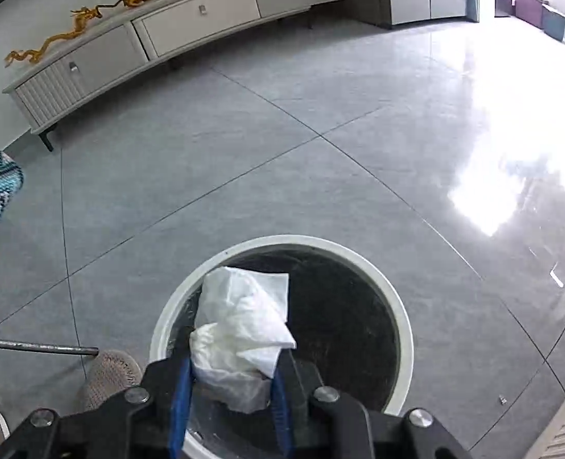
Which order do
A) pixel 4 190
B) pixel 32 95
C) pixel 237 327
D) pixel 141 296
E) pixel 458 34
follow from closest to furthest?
pixel 237 327 → pixel 4 190 → pixel 141 296 → pixel 32 95 → pixel 458 34

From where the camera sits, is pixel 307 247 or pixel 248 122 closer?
pixel 307 247

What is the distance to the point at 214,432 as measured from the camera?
27.2 cm

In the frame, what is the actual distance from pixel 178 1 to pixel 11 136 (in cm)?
112.9

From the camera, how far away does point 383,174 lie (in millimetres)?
753

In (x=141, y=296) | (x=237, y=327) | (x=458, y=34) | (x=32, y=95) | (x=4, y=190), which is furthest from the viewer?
(x=458, y=34)

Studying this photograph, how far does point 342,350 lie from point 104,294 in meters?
0.552

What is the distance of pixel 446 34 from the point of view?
1.416 metres

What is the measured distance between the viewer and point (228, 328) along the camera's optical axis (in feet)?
0.335

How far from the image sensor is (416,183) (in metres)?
0.726

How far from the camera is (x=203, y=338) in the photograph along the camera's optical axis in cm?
9.9

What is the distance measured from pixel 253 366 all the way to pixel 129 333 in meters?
0.590

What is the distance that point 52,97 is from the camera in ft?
3.388

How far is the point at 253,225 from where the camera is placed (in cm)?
70.3

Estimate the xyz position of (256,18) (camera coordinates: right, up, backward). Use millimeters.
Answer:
(-84, 1067, -1348)

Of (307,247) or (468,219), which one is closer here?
(307,247)

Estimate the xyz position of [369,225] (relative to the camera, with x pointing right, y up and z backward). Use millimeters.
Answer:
(186, 9, -664)

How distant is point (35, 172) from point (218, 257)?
4.249 feet

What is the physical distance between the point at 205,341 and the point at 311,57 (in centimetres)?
141.6

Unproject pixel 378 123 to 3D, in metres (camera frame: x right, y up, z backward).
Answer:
(0.294, 0.316, -0.888)

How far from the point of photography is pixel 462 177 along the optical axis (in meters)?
0.720

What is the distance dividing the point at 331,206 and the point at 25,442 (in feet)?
2.284

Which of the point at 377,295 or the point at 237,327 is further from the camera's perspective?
the point at 377,295
